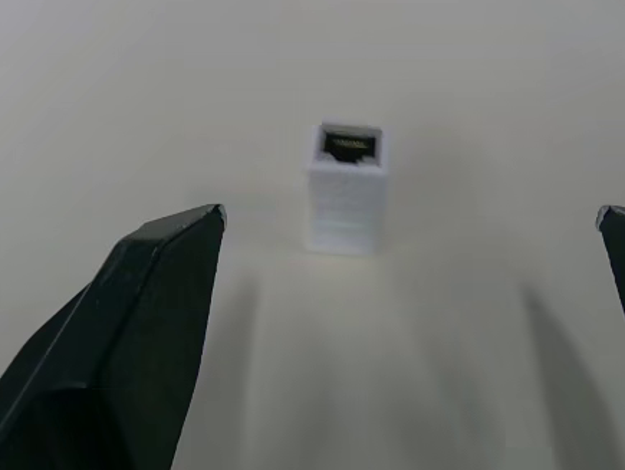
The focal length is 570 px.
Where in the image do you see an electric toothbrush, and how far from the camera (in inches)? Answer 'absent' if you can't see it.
absent
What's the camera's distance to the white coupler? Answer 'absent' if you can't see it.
5.6 inches
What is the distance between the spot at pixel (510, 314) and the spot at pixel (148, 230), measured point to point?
3.7 inches
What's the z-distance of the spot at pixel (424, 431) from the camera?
4.9 inches
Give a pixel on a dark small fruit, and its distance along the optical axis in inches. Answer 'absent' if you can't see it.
absent
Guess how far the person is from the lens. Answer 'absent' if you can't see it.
absent
